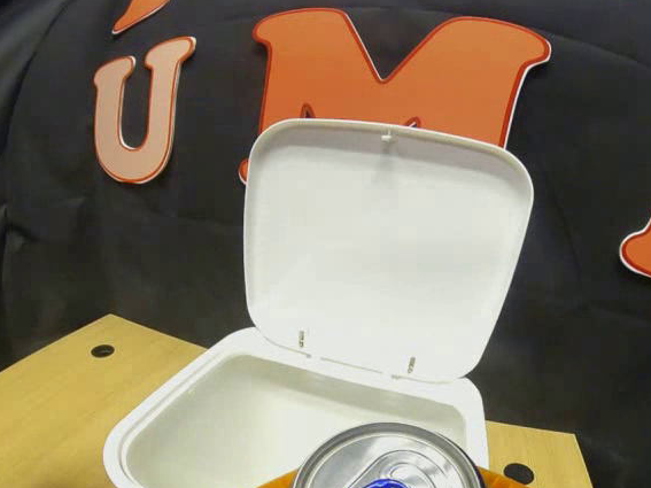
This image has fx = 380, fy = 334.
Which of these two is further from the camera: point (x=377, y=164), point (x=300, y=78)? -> Point (x=300, y=78) is the farther one.
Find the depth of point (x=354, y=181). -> It's about 23.8 cm away.
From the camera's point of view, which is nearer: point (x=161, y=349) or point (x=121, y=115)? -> Closer: point (x=121, y=115)
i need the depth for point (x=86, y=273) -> I'd say 75.8 cm.
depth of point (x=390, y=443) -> Roughly 10.4 cm from the viewpoint.
